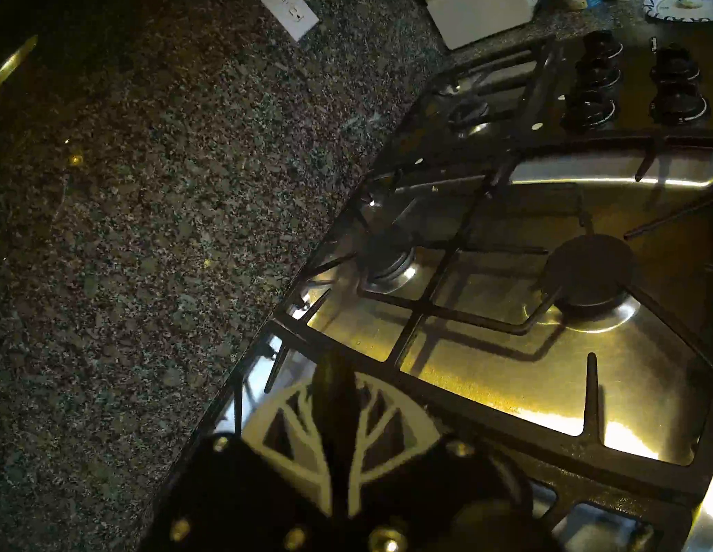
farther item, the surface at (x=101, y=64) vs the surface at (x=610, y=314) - the surface at (x=101, y=64)
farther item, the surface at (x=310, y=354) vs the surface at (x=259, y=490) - the surface at (x=310, y=354)
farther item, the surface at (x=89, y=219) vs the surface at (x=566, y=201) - the surface at (x=89, y=219)
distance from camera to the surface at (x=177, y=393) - 46.2 cm
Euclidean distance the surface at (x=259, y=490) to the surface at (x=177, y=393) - 48.4 cm
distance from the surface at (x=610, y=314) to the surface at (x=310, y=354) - 28.8 cm
